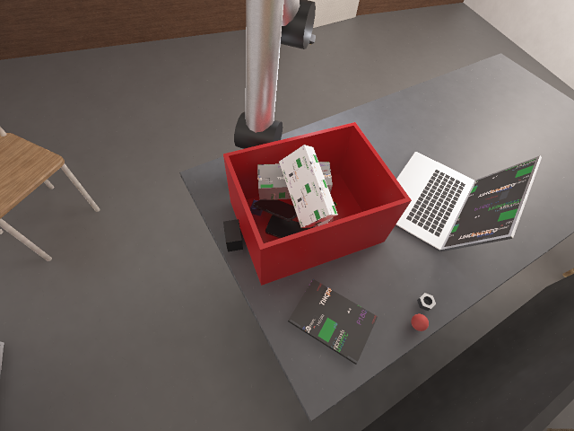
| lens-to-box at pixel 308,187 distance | 78 cm |
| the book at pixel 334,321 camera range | 84 cm |
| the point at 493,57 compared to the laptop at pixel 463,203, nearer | the laptop at pixel 463,203 |
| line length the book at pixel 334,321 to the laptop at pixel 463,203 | 61 cm |
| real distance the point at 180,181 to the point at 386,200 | 165 cm |
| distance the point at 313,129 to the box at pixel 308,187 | 53 cm |
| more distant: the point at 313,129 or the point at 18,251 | the point at 18,251 |
